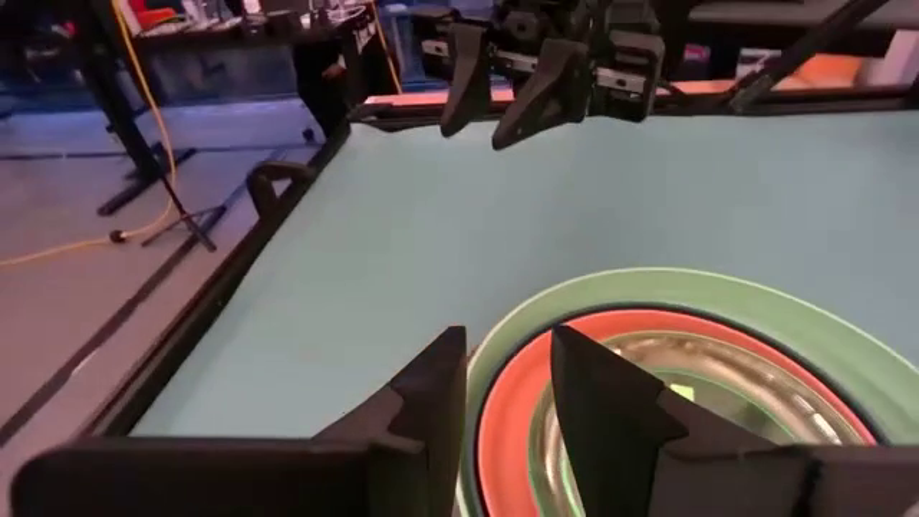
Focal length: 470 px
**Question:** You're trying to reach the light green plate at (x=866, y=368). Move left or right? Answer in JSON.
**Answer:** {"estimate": "right"}

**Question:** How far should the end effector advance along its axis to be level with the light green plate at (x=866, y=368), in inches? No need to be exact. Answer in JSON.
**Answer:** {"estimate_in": 5}

